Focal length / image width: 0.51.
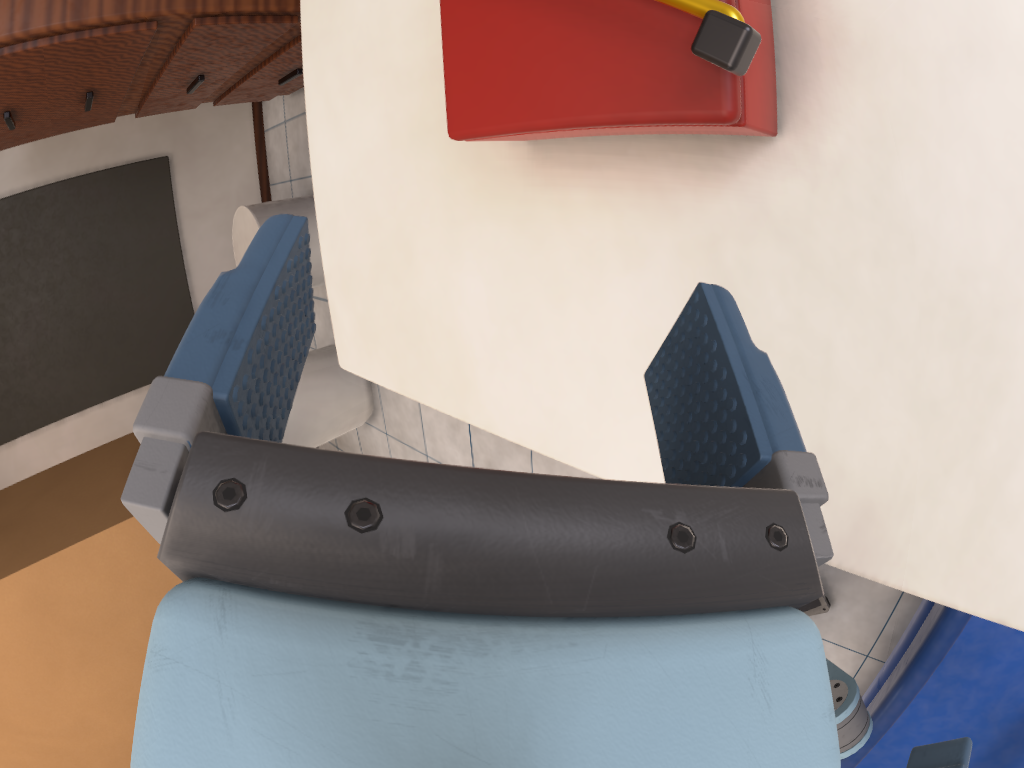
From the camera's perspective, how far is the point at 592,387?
38.1 cm

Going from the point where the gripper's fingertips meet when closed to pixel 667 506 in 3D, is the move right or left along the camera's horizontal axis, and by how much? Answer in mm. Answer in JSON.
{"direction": "right", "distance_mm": 26}

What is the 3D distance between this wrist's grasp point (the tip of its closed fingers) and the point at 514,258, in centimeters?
27.1

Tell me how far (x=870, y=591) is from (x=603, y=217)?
123.6 cm

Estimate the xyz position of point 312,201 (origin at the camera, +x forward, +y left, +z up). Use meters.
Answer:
(2.050, 0.865, 0.791)

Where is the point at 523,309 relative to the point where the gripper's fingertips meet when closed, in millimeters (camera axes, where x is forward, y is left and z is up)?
(272, -12, 37)

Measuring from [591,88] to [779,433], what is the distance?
0.638ft

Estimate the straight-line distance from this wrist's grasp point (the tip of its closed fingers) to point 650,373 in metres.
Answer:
0.049

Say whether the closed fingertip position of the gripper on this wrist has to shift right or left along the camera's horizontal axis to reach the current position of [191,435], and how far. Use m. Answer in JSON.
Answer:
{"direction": "left", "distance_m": 0.045}

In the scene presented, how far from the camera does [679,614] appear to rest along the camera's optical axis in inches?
2.53

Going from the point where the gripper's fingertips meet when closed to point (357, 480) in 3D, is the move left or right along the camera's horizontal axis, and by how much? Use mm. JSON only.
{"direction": "left", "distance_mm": 16}

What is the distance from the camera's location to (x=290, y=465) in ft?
0.206

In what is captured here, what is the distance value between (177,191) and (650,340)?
8.716 feet

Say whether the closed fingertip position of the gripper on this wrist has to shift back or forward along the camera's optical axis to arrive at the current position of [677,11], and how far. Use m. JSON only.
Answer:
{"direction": "forward", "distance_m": 0.045}

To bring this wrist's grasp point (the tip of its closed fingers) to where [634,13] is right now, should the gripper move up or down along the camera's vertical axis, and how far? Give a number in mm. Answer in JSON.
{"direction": "up", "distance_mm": 145}

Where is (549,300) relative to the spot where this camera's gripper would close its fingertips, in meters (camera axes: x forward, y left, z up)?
(0.251, -0.031, 0.041)

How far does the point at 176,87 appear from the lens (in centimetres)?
131.0

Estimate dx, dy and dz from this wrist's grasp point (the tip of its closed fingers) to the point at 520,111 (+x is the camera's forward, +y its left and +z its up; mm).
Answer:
(120, -8, 123)

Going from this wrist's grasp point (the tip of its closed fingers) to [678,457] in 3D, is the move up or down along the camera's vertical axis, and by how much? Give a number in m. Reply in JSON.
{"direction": "down", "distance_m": 0.039}

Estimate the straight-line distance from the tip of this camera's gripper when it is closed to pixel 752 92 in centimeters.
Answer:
16.9
